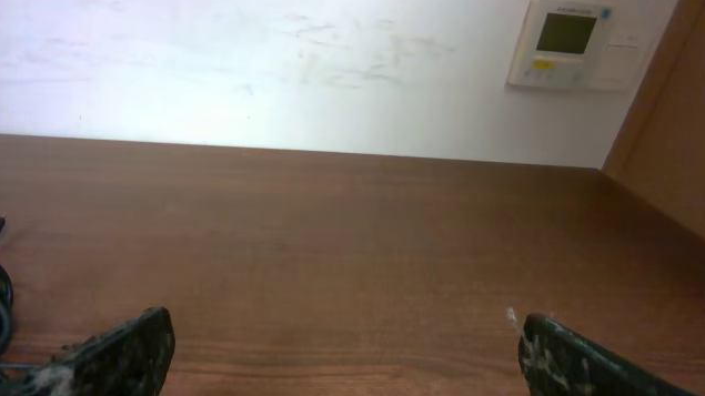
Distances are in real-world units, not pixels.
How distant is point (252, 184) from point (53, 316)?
265mm

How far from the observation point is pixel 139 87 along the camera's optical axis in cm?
54.8

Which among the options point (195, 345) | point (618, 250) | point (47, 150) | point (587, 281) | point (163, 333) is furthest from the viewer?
point (47, 150)

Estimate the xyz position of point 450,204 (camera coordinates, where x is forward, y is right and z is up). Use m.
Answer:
(0.509, 0.137, -0.009)

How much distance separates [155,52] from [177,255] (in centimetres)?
34.1

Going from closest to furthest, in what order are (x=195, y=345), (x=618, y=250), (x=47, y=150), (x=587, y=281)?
1. (x=195, y=345)
2. (x=587, y=281)
3. (x=618, y=250)
4. (x=47, y=150)

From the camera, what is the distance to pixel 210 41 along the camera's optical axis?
1.726 ft

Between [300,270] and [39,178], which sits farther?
[39,178]

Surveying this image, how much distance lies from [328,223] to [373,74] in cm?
26.9

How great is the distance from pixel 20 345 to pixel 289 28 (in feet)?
1.54

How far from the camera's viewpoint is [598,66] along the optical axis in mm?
586

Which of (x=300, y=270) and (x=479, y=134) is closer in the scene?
(x=300, y=270)

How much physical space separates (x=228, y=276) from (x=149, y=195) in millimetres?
193

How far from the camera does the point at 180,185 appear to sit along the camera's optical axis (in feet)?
1.58

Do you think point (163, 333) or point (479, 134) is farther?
point (479, 134)

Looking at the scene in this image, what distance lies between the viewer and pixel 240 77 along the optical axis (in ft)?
1.82

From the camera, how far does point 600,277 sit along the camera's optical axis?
1.308ft

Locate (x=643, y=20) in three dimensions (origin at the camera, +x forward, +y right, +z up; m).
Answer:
(0.562, 0.456, 0.279)

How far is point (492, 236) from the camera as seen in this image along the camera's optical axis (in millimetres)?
449

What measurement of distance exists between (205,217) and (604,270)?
1.528 feet

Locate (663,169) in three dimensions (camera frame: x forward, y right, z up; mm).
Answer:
(579, 501, 47)

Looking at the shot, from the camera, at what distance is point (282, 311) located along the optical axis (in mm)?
313

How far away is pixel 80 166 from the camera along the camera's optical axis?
49.6cm
